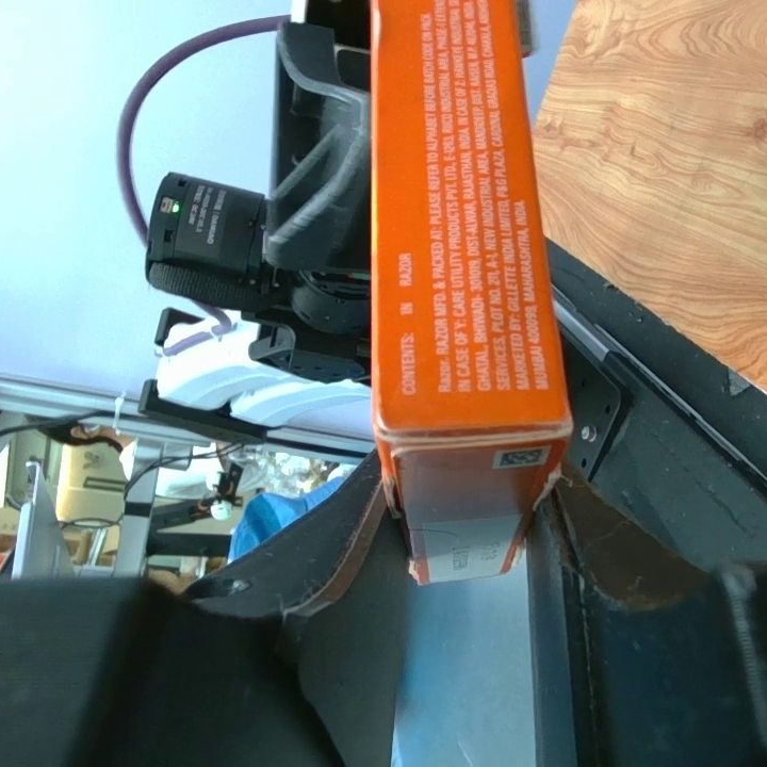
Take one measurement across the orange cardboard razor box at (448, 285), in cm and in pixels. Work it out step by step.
Actual size ≈ 2.4 cm
Edge pixels: (373, 295), (548, 274)
Size in pixels = √((548 − 373)² + (295 − 274)²) = 176 px
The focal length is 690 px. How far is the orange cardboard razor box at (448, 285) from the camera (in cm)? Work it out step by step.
Depth = focal length × actual size / size in pixels = 690 × 2.4 / 176 = 9.4 cm
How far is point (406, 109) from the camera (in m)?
0.105
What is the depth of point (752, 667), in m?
0.033
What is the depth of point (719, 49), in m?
0.411
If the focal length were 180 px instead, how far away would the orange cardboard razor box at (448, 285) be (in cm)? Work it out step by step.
Depth = focal length × actual size / size in pixels = 180 × 2.4 / 176 = 2.5 cm
